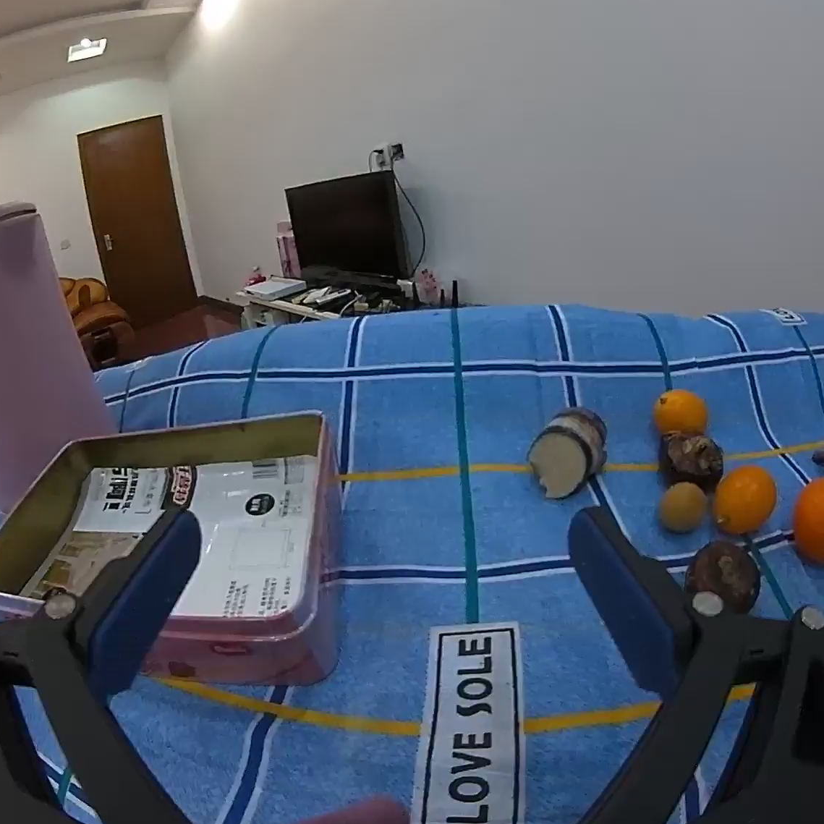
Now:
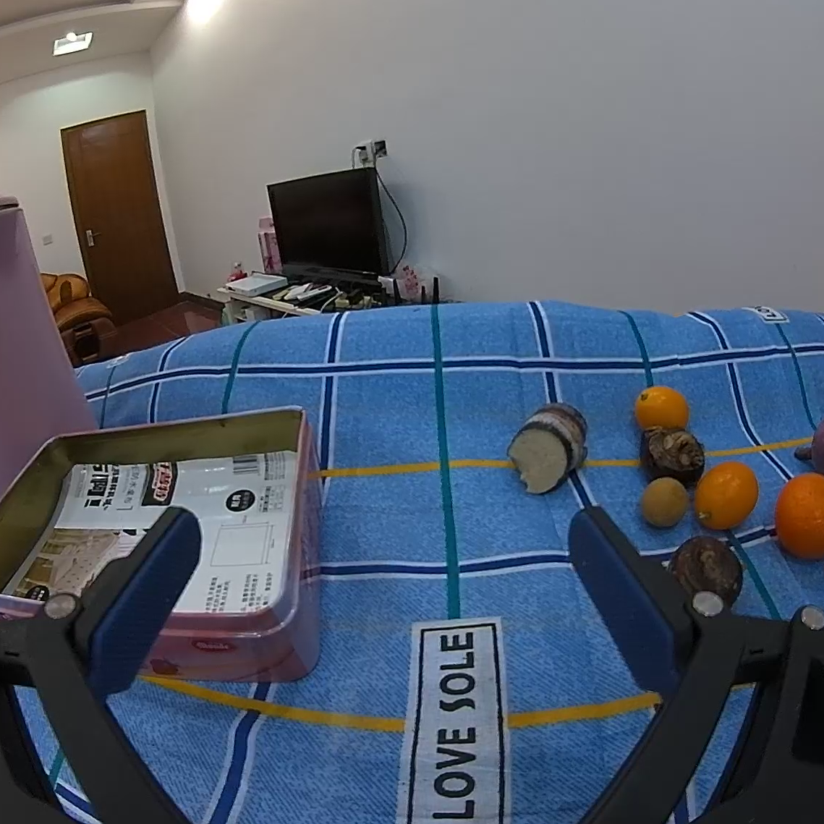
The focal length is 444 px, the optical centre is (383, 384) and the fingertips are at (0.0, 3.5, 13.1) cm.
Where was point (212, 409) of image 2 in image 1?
[231, 414]
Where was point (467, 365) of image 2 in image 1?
[487, 369]
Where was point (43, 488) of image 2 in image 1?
[62, 491]
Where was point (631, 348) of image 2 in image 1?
[650, 351]
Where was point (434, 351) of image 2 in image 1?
[454, 356]
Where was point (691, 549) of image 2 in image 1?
[709, 554]
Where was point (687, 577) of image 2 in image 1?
[705, 582]
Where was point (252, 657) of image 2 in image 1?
[269, 660]
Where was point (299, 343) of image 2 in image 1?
[318, 348]
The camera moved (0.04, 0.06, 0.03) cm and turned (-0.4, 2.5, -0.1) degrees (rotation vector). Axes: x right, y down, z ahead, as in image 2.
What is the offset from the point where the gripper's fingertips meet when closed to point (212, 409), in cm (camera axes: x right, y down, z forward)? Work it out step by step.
In image 1: (231, 414)
Lens distortion: small
With the camera's turn undone = (231, 414) rotated by (0.4, -2.5, 0.1) degrees = (209, 411)
Disparity in x = 209 − 212 = -3 px, too small to triangulate
Depth by eye ≈ 31.8 cm
Right of the camera ≈ -12.9 cm
Down from the camera ≈ 1.9 cm
Offset = (right, down, depth) − fingertips = (-12.9, 1.9, 31.8) − (0.0, 3.5, 13.1) = (-12.9, -1.6, 18.7) cm
Would the fingertips close on that exact spot? no
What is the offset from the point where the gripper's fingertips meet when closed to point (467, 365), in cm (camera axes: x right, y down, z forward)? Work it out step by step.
In image 1: (487, 369)
Lens distortion: small
With the camera's turn undone = (487, 369) rotated by (0.4, -2.5, 0.1) degrees = (467, 366)
Disparity in y = 366 − 365 = 1 px, too small to triangulate
Depth by eye ≈ 30.8 cm
Right of the camera = (x − centre x) × depth / focal length = (467 − 383) × 30.8 / 444 = 5.8 cm
Down from the camera = (y − centre y) × depth / focal length = (365 − 384) × 30.8 / 444 = -1.3 cm
Offset = (right, down, depth) − fingertips = (5.8, -1.3, 30.8) − (0.0, 3.5, 13.1) = (5.8, -4.8, 17.7) cm
Would the fingertips close on that exact spot? no
